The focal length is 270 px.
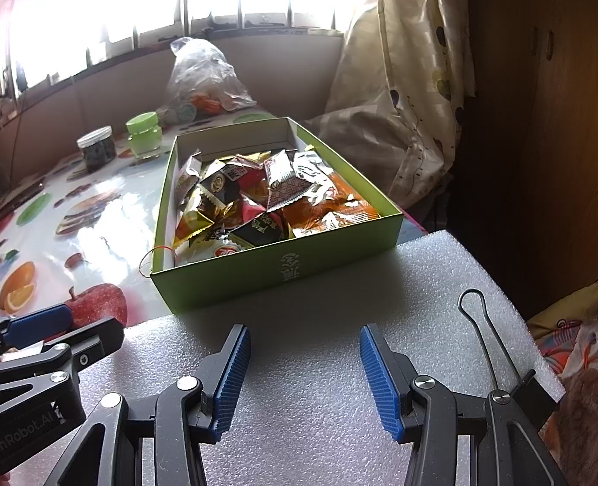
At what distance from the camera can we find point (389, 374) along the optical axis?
3.03 inches

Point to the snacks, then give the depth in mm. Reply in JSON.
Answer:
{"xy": [261, 201], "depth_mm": 190}

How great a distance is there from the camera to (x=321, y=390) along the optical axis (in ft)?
0.353

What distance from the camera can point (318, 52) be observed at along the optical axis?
2.087ft

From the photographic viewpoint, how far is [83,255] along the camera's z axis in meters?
0.185

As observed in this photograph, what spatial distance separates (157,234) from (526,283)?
878 millimetres

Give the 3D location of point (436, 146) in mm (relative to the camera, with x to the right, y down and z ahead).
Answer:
(310, -226, 527)

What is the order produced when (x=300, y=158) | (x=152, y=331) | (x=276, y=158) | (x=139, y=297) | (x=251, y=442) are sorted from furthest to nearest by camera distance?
(x=300, y=158)
(x=276, y=158)
(x=139, y=297)
(x=152, y=331)
(x=251, y=442)

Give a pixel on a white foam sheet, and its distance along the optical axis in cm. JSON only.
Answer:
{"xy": [326, 358], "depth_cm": 12.0}

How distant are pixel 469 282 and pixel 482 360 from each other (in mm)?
53

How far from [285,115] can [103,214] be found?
609 mm

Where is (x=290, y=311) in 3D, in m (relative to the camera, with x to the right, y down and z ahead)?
(-0.005, 0.037, 0.141)

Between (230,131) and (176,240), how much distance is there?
0.194 metres

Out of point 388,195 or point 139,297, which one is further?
point 388,195

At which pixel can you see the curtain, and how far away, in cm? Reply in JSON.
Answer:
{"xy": [396, 96], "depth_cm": 51.3}

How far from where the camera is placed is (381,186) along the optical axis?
594mm

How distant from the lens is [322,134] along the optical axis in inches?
25.53

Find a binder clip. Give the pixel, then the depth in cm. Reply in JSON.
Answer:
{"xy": [496, 349], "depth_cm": 11.2}

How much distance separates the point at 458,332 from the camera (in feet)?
0.402

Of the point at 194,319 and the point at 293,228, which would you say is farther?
the point at 293,228

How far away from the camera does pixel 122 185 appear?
0.948 feet

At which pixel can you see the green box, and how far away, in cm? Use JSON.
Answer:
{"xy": [278, 266], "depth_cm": 14.4}
